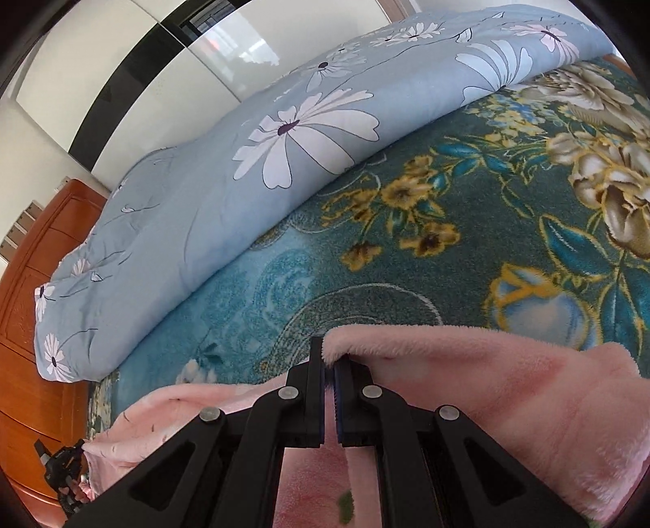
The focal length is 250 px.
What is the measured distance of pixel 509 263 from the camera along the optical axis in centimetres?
12.2

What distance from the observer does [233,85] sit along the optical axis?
3.292ft

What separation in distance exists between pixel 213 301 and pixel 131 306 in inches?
9.51

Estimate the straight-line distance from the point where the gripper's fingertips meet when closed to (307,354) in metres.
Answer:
0.050

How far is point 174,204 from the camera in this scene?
1.437 ft

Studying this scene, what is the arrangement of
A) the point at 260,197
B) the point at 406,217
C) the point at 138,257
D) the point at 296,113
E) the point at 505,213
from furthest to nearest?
the point at 138,257
the point at 296,113
the point at 260,197
the point at 406,217
the point at 505,213

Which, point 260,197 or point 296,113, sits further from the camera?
point 296,113

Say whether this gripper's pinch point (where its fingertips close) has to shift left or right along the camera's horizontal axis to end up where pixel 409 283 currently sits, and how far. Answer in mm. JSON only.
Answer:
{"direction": "right", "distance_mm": 55}

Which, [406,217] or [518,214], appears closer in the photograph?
[518,214]

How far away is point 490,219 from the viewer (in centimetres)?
14.0

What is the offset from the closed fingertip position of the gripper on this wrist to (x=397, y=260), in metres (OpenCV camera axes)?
(0.051, -0.049, 0.040)

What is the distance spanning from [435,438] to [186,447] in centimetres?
7.6

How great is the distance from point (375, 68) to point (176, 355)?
0.487 meters

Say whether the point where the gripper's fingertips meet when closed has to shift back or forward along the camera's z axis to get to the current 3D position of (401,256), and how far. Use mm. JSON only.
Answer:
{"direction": "forward", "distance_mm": 40}

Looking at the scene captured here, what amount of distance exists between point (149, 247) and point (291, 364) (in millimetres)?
430

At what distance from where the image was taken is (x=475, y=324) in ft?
0.396

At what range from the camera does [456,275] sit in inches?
5.54

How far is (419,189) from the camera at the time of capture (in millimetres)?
186

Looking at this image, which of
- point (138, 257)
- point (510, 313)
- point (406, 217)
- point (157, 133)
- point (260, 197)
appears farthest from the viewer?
point (157, 133)

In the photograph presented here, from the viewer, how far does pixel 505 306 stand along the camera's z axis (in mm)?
114

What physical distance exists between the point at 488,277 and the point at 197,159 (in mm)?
797

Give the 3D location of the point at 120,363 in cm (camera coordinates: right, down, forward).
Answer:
(-47.5, 19.7, 41.3)

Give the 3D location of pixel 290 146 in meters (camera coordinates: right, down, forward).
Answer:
(-0.035, -0.139, 0.234)

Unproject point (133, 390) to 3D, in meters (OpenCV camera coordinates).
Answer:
(-0.354, 0.206, 0.330)

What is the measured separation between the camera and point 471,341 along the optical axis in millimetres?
93

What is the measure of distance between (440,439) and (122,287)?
64.2 cm
